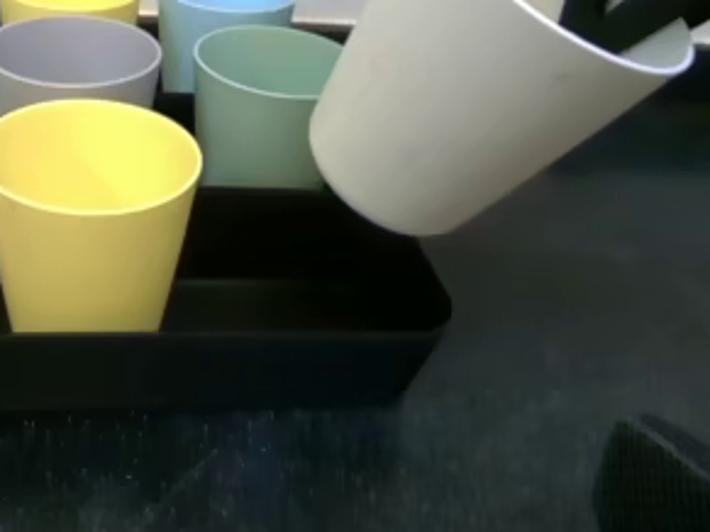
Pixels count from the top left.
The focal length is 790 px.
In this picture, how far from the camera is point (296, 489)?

about 27cm

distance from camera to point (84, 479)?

about 25cm

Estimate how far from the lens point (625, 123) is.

about 57cm

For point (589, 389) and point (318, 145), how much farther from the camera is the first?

about 11cm

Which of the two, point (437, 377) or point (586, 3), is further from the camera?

point (437, 377)

